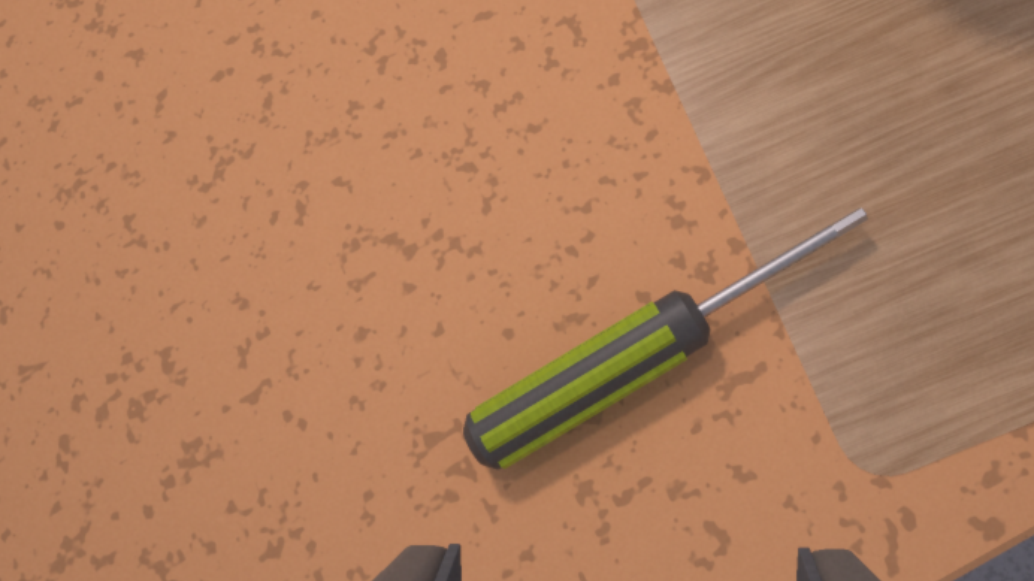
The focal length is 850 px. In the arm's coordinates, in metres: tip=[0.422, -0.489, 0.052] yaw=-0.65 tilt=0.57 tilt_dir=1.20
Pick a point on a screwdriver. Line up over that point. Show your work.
Screwdriver: pixel (613, 363)
Spot straight below the gripper: (706, 559)
Error right in the image ≈ -0.022 m
Error up in the image ≈ 0.050 m
Image right, in the arm's axes = (cos(yaw), sin(yaw)) = (cos(-0.65), sin(-0.65)) = (0.796, -0.605)
Image up, in the arm's axes = (-sin(yaw), cos(yaw)) = (0.605, 0.796)
Move = error right × image right + error up × image up = -0.022 × (0.796, -0.605) + 0.050 × (0.605, 0.796) = (0.013, 0.053) m
New position = tip + move = (0.422, -0.489) + (0.013, 0.053) = (0.435, -0.436) m
Distance to move = √(0.013² + 0.053²) = 0.055 m
Already lined up (within 0.02 m)? 0.055 ≥ 0.02, so no
